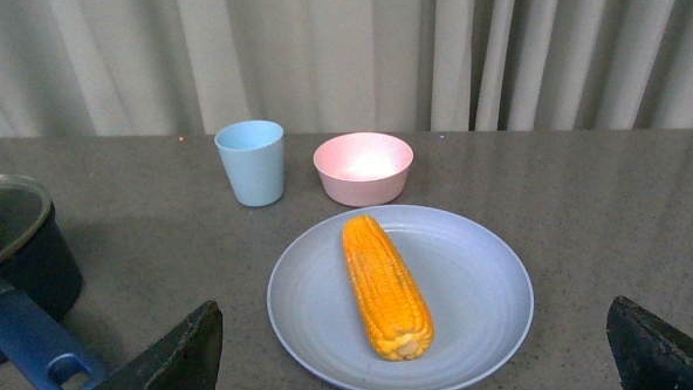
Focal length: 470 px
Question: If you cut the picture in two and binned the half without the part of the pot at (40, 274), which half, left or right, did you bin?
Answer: Right.

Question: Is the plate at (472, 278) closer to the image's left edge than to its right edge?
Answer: No.

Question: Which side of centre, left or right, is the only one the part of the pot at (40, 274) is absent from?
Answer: Right.

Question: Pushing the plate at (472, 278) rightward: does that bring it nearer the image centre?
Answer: No.

